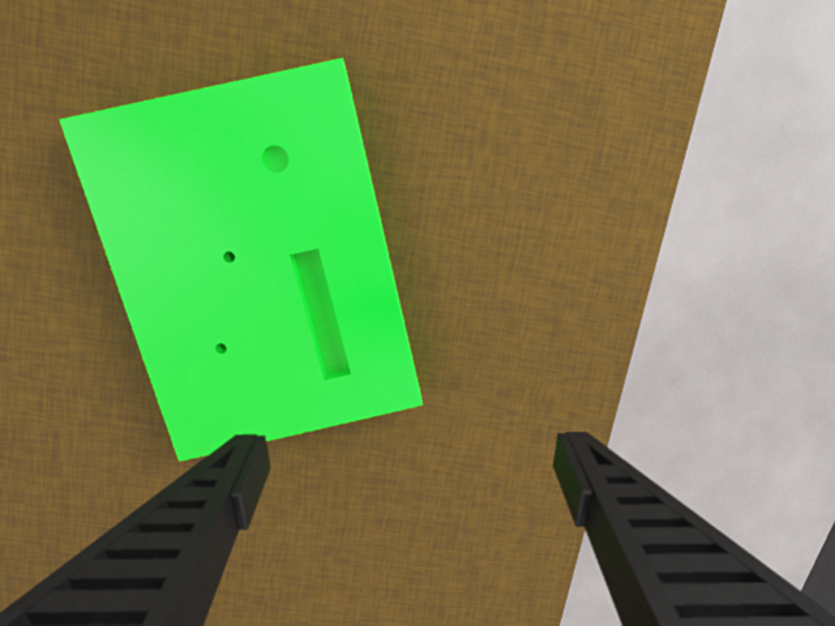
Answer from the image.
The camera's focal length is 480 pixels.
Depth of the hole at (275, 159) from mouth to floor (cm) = 0.4
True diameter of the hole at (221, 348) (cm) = 0.5
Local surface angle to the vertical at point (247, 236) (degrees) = 90
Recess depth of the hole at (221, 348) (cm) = 0.6
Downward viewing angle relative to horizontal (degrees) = 78
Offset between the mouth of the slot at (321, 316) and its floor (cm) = 0.8
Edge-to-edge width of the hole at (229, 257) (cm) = 0.5
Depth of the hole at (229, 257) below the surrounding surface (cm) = 0.8
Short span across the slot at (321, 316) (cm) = 1.2
